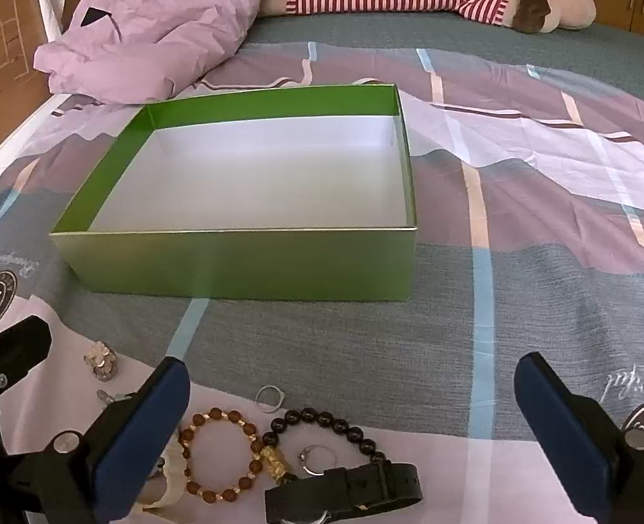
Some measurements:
Compare the depth of the spot at pixel <542, 332> and the bed sheet at <548, 229>; which is closer to the camera? Return JSON.
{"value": "spot at pixel <542, 332>"}
Need depth of the green box at <246, 267> from the camera. [cm] Return JSON.
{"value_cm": 26}
Who's closer to the camera, the spot at pixel <560, 185> or the spot at pixel <568, 273>? Return JSON.
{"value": "spot at pixel <568, 273>"}
How far does the camera sit from the spot at pixel <212, 303> in cm? Return JSON.
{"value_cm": 29}
